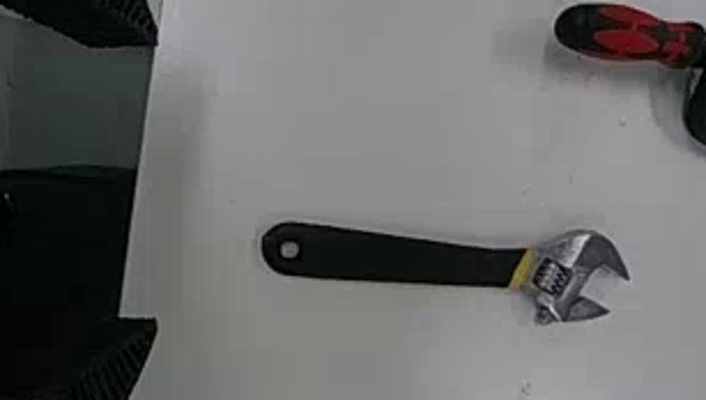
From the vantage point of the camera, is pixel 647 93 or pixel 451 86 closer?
pixel 451 86

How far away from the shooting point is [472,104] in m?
0.257

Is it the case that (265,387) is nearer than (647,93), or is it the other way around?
(265,387)

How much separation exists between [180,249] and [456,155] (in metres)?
0.144

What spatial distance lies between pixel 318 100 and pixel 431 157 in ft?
0.210

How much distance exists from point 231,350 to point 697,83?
28.2 cm

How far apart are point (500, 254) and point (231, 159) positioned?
143 millimetres

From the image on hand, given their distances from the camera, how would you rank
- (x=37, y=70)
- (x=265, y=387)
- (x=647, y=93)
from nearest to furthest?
(x=265, y=387), (x=647, y=93), (x=37, y=70)

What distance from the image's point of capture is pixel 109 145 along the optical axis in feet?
2.805

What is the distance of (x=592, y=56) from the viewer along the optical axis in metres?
0.246

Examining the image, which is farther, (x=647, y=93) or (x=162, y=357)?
(x=647, y=93)

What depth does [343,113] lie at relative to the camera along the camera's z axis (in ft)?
0.796

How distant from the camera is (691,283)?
0.298m

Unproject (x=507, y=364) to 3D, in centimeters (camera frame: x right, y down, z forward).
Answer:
(8.3, 8.9, 27.5)

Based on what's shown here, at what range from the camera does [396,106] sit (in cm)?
24.8

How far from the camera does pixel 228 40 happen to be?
0.227 metres

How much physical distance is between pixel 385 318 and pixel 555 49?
0.167m

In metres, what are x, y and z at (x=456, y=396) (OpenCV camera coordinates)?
(0.055, 0.105, 0.271)

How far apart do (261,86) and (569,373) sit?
22.9 centimetres

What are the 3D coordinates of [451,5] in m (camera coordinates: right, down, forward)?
(0.050, -0.098, 0.249)

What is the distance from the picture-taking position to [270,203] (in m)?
0.239

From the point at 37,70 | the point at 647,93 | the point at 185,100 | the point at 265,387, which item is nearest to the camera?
the point at 185,100

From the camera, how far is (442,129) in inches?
10.02
